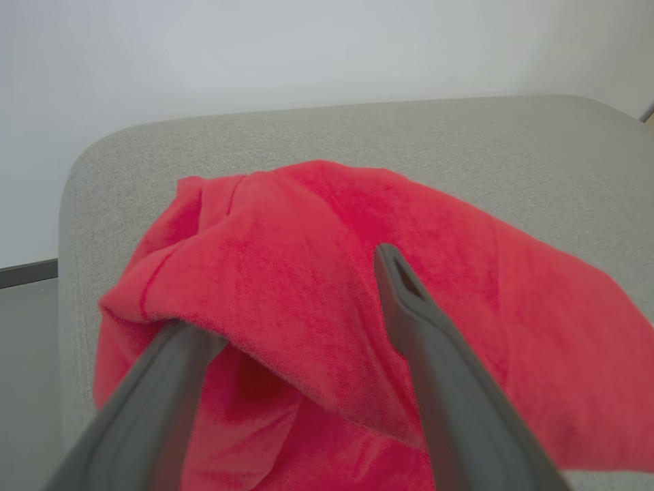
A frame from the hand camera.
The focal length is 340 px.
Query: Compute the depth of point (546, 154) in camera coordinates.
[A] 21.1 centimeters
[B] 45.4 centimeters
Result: B
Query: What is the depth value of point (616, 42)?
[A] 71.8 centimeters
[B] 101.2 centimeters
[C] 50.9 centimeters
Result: A
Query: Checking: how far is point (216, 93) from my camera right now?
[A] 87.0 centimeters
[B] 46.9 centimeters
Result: B
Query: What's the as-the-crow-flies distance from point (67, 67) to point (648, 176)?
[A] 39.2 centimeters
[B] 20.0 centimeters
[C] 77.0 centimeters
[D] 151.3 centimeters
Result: C
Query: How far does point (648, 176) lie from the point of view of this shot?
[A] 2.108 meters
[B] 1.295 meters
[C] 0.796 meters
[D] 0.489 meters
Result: D
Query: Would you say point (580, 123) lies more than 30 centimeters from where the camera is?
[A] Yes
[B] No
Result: A
